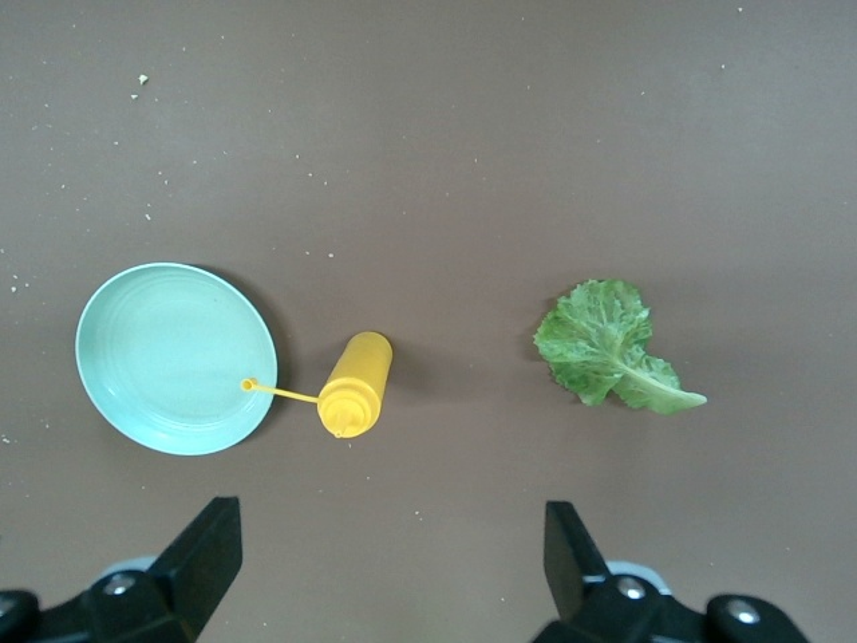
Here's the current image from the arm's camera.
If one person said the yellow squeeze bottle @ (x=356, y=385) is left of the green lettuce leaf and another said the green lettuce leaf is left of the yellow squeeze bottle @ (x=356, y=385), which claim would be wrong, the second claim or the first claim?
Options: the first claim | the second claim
the second claim
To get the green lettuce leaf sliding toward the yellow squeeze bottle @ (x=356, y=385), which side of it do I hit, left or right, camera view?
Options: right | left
right
